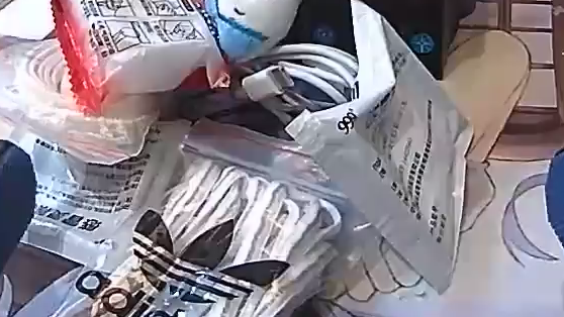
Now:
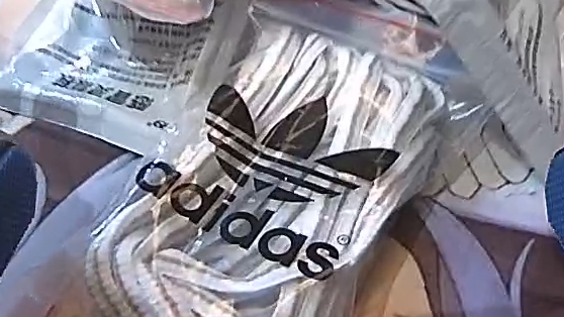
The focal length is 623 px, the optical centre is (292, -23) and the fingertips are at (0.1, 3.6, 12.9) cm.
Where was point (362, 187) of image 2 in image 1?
[257, 291]
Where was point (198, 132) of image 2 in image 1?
[129, 249]
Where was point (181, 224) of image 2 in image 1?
out of view
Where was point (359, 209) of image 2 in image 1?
[254, 309]
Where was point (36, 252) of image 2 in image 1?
out of view
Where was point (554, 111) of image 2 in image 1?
[436, 225]
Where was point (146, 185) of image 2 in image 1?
[84, 289]
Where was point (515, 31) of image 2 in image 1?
[399, 159]
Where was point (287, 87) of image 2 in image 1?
[203, 211]
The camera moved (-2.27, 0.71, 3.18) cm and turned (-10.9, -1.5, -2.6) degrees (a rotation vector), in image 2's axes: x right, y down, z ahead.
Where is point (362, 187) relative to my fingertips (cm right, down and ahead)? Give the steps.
Match in image 1: (257, 291)
Lens distortion: too large to triangulate
Depth ≈ 12.3 cm
Right of the camera ≈ 1.4 cm
Down from the camera ≈ 4.3 cm
Offset = (right, down, depth) - fingertips = (1.4, 4.3, 12.3) - (0.1, 3.6, 12.9) = (1.3, 0.7, -0.6) cm
Between the fingers? yes
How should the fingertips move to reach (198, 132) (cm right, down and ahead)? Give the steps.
Match in image 1: (129, 249)
Lens distortion: too large to triangulate
Depth ≈ 13.5 cm
Right of the camera ≈ -2.1 cm
Down from the camera ≈ 3.5 cm
Offset = (right, down, depth) - fingertips = (-2.1, 3.5, 13.5) - (0.1, 3.6, 12.9) = (-2.2, -0.1, 0.6) cm
Between the fingers? maybe
